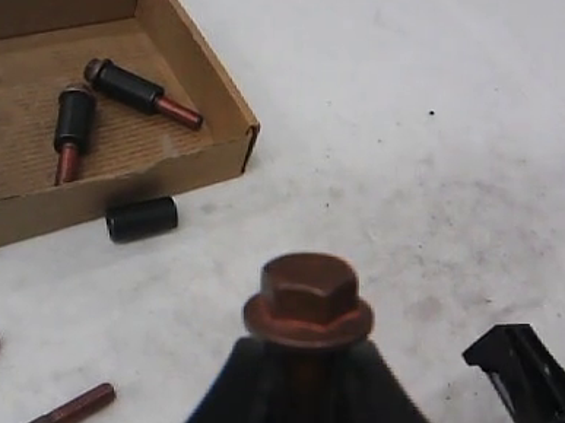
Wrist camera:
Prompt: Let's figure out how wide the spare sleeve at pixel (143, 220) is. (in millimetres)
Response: About 19 millimetres, judging by the image.

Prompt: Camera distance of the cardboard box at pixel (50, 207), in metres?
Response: About 0.347 metres from the camera.

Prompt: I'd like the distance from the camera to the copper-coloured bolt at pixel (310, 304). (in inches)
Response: 4.2 inches or so.

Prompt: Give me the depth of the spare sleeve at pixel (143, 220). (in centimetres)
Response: Around 36.6 centimetres.

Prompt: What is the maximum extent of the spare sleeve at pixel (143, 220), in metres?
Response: My estimate is 0.036 metres.

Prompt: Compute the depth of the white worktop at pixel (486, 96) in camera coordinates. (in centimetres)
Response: It's 50.7 centimetres away.

